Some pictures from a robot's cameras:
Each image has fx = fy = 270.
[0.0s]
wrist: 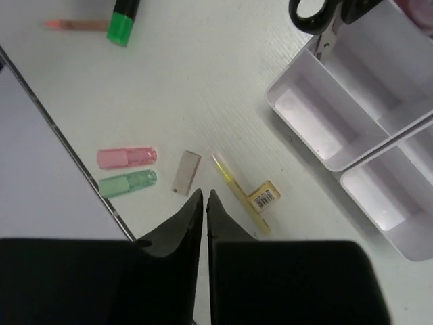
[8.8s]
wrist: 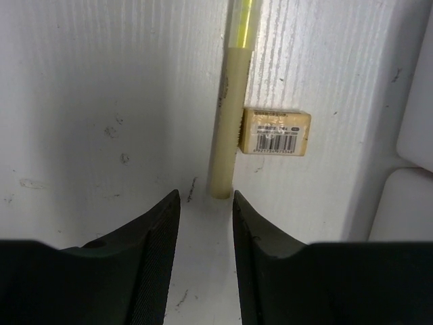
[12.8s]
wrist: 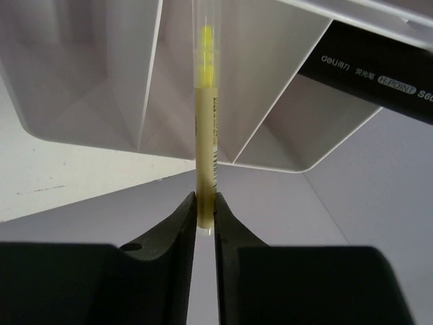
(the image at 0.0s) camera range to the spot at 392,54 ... 20.7 cm
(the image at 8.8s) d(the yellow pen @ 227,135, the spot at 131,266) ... 8.7 cm
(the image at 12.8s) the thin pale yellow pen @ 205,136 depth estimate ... 11.6 cm
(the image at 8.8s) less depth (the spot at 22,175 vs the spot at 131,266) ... the spot at 131,266
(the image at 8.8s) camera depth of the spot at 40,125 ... 13.1 cm
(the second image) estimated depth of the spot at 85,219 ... 15.1 cm
